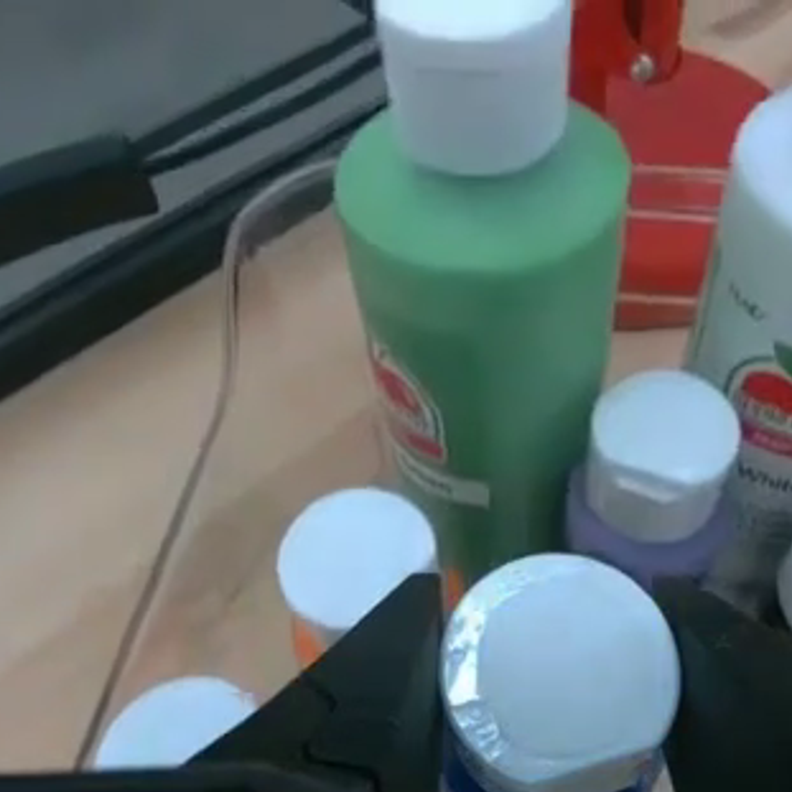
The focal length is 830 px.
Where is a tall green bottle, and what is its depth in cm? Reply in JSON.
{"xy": [485, 169], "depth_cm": 12.3}
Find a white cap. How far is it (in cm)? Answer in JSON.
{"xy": [474, 52], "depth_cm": 10.9}
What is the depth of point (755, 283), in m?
0.141
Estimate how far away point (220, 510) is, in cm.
26.5
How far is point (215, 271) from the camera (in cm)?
32.8
